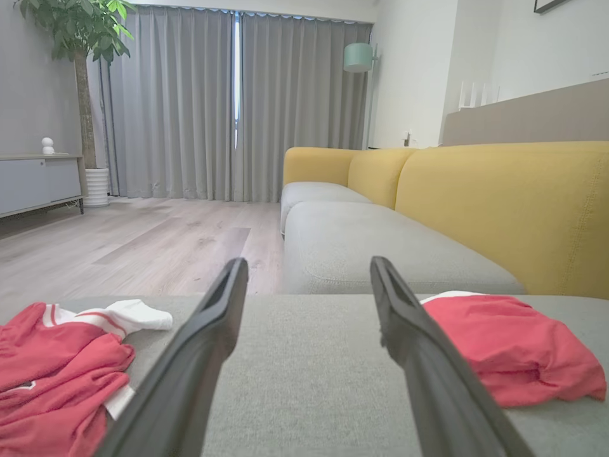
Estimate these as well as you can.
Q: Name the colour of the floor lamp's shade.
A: Pale green
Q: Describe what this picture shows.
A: A two-fingered gripper is held over a grey cushioned surface with red and white fabric items on either side, in a living room with a sofa, curtains, a lamp and a potted plant.
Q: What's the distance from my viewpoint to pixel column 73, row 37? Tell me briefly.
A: Pixel column 73, row 37 lies at roughly 2.57 meters from the camera.
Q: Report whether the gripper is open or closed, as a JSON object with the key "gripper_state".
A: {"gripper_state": "open"}
